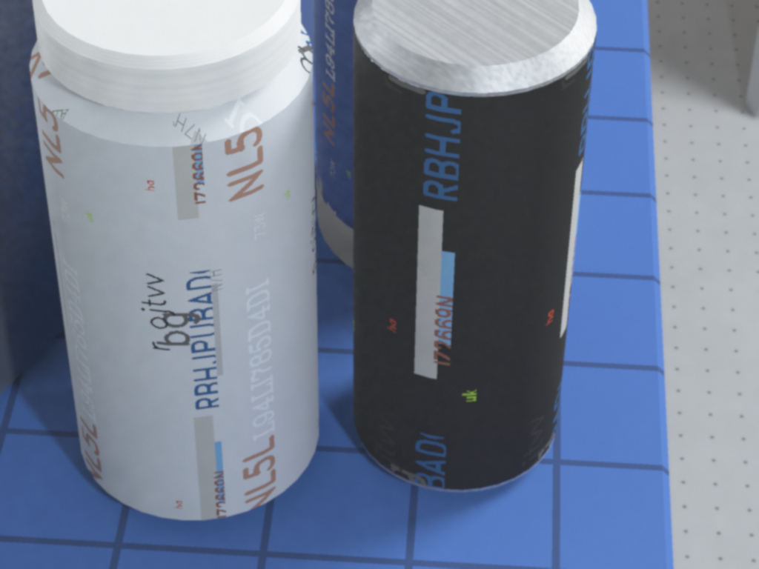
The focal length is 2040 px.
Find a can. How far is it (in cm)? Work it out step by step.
Position in the image: (465, 230)
Edges: (353, 246), (574, 246)
Span in the image = 574 - 353 = 221 px
Physical span ≈ 5.2 cm
Distance = focal length × physical span / span in the image = 2040 × 5.2 / 221 = 48.0 cm
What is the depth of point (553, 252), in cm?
46.8
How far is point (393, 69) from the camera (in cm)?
43.1
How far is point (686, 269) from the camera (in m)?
1.485
